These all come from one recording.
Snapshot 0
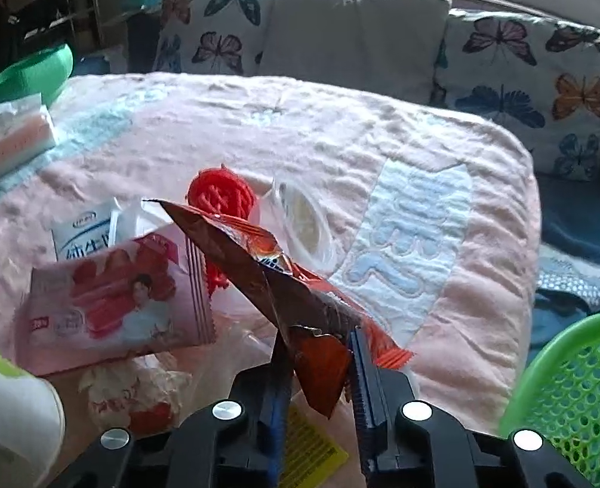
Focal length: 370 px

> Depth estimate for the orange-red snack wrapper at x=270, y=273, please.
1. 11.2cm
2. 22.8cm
1
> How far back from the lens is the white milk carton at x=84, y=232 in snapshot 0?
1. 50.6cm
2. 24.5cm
2
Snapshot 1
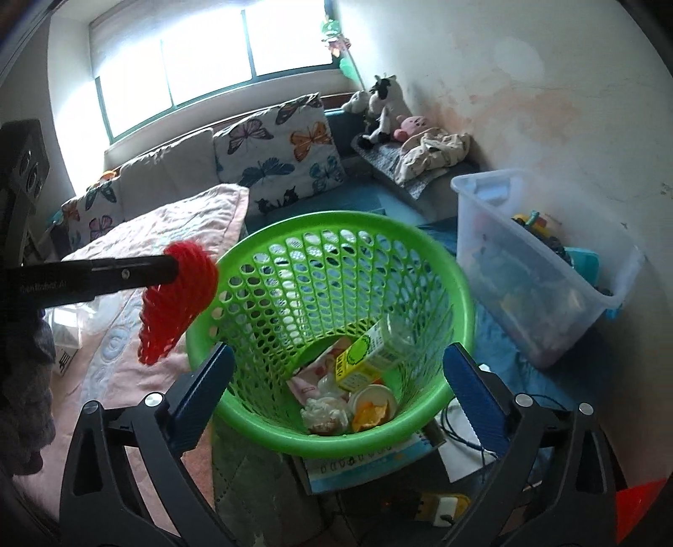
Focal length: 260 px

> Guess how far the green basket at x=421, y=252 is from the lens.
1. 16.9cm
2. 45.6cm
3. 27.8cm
3
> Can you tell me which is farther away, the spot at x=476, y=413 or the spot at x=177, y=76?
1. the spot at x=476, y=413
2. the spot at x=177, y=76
2
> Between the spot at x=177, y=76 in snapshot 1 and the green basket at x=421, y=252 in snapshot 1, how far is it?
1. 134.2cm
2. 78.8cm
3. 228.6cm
3
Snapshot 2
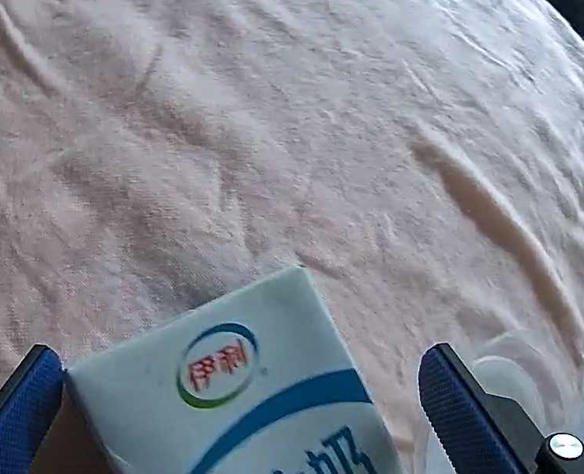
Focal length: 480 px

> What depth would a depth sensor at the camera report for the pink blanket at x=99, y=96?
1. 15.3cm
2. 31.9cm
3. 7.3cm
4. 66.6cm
1
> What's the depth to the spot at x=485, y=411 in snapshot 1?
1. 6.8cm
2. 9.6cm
1
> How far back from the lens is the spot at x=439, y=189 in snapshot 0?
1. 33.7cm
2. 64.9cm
1
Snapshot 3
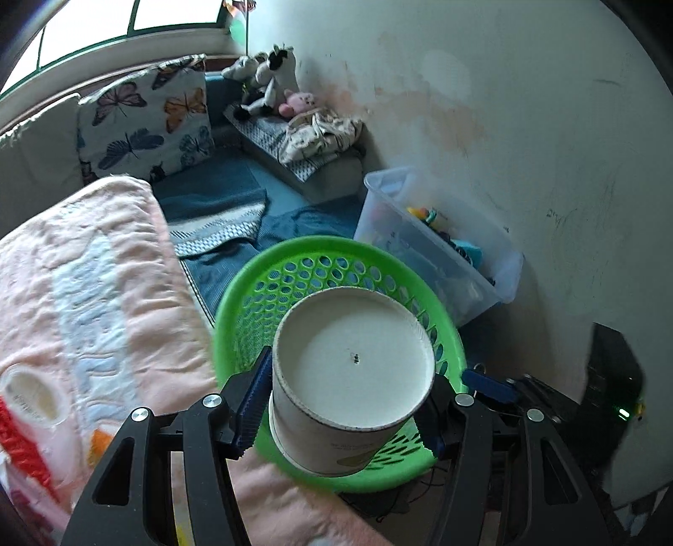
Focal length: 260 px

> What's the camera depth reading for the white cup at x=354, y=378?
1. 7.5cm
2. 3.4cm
1
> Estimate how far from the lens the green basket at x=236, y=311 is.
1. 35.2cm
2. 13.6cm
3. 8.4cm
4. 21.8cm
4
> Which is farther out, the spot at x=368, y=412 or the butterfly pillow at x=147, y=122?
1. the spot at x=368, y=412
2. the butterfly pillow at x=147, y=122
2
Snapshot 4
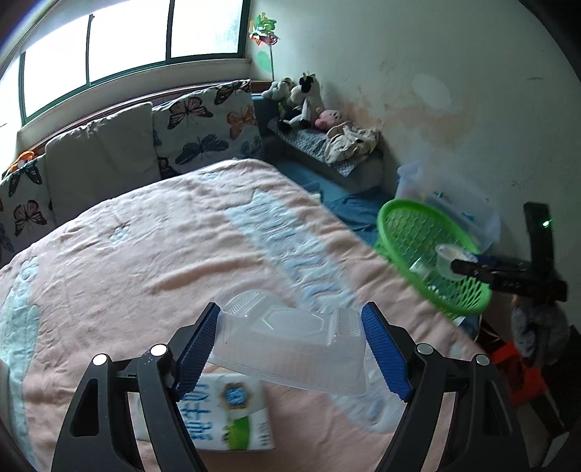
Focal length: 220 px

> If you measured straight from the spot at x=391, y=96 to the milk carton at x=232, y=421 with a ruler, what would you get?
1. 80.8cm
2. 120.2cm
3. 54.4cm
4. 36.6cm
2
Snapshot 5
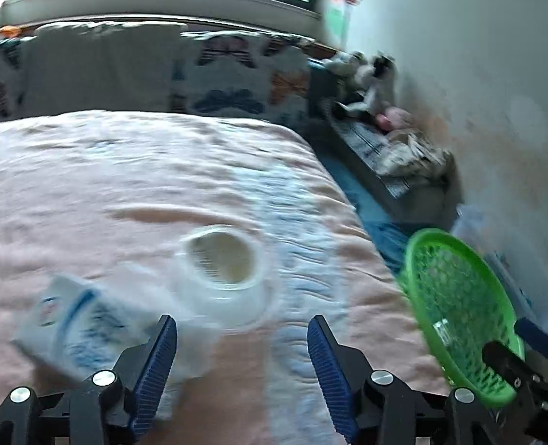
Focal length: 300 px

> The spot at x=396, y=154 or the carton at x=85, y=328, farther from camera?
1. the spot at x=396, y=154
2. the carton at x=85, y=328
1
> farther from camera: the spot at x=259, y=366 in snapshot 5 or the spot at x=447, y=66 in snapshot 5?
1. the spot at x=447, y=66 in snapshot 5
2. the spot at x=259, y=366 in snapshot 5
1
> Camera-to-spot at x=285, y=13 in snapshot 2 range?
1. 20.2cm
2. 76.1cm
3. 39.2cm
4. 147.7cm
1
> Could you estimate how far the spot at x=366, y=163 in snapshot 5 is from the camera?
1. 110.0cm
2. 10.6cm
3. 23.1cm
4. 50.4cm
1
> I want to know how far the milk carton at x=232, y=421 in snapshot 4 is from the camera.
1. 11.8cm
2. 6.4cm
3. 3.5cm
1
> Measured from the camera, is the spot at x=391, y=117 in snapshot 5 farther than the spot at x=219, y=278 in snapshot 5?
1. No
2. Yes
2
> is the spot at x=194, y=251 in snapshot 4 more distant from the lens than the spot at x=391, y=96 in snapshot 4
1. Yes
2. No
2
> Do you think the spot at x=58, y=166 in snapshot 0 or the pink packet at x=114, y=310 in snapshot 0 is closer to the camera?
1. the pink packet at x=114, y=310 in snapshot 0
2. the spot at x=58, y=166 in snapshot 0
1
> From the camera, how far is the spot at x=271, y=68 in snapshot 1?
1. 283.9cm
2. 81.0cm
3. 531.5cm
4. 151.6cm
4
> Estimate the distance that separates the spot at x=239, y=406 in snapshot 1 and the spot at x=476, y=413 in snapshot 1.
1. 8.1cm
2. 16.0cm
2
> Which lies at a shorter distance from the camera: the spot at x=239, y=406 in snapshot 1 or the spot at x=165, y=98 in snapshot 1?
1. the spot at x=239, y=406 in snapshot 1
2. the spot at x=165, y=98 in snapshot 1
1
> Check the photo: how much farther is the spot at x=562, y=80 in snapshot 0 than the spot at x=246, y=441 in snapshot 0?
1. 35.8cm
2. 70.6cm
2
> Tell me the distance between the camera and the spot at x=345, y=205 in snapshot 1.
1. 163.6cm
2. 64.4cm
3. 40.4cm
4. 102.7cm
4
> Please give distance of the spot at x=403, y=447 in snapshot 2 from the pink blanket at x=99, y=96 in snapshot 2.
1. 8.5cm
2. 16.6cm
2
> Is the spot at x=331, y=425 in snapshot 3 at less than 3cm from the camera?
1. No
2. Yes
1
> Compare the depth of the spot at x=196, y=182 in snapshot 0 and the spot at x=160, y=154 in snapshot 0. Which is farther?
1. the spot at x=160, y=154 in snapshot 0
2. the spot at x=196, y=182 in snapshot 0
1
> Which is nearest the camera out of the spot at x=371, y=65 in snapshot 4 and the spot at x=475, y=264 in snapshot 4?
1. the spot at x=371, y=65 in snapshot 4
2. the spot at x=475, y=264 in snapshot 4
2
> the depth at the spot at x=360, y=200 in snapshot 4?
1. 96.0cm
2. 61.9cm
1
